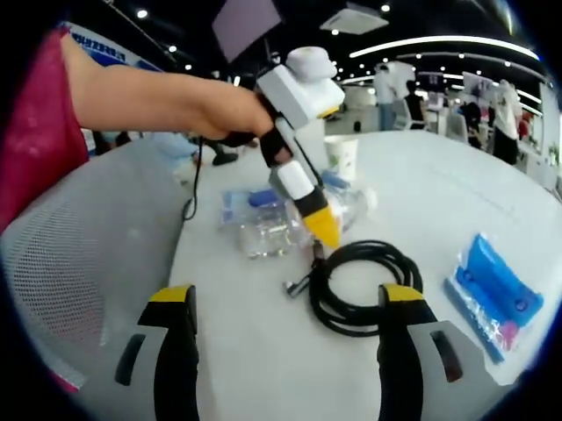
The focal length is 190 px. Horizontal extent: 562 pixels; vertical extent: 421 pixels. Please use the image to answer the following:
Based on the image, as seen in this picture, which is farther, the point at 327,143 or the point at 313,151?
the point at 313,151

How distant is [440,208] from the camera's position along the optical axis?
0.228 meters

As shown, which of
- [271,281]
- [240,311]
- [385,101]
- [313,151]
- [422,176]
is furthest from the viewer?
[385,101]

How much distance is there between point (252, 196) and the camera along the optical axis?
13.00 inches

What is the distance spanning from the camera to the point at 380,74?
2.457 m

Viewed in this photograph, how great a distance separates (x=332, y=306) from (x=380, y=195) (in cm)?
22.5

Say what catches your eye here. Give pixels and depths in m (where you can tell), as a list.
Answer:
- pack (492, 295)
- cable (360, 282)
- white table (438, 201): 0.244 m
- bottle (280, 232)
- grey mesh chair (79, 263)

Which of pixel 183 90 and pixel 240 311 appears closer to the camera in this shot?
pixel 183 90

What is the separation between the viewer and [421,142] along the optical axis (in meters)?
0.592

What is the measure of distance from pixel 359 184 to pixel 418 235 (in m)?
0.165

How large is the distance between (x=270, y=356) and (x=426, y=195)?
0.340 metres

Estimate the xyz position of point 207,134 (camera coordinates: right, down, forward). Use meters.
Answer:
(-0.074, -0.070, 0.159)

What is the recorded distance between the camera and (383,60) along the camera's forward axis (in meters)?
3.439

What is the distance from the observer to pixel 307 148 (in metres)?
0.627

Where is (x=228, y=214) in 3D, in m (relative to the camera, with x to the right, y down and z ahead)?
(-0.088, 0.012, 0.285)

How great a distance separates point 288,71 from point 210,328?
0.245 metres

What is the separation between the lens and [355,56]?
3710 mm

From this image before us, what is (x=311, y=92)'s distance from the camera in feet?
0.467
